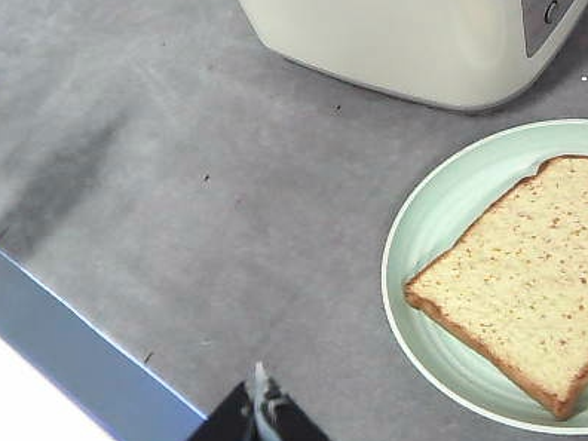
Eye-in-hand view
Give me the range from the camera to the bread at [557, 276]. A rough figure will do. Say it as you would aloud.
thirty-nine centimetres
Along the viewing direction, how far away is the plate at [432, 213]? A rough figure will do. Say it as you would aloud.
forty-five centimetres
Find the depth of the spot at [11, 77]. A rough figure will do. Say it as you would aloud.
seventy-three centimetres
